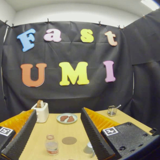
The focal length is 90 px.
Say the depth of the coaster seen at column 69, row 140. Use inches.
Approximately 17.6 in

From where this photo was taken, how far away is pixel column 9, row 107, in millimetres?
Approximately 814 mm

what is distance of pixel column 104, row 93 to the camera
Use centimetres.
Approximately 108.8 cm

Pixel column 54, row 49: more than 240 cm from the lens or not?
Nope

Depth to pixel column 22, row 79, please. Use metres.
Approximately 0.858 m

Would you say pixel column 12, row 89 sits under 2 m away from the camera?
Yep

